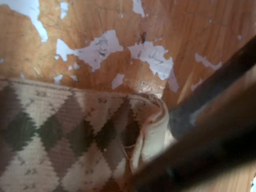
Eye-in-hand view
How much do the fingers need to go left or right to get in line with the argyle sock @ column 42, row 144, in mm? left by 48 millimeters
